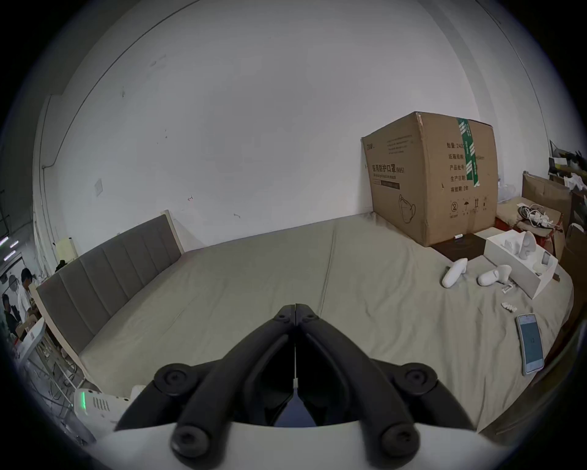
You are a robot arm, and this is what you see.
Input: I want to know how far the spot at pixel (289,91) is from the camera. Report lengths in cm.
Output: approx. 85.7 centimetres
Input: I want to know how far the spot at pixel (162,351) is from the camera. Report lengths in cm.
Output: approx. 33.2 centimetres
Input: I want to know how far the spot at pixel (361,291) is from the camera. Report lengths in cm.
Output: approx. 44.0 centimetres
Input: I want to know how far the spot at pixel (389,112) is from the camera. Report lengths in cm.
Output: approx. 86.1 centimetres
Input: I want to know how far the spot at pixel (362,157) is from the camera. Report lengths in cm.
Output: approx. 99.2 centimetres
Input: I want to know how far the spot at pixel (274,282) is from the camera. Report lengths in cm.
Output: approx. 58.4 centimetres
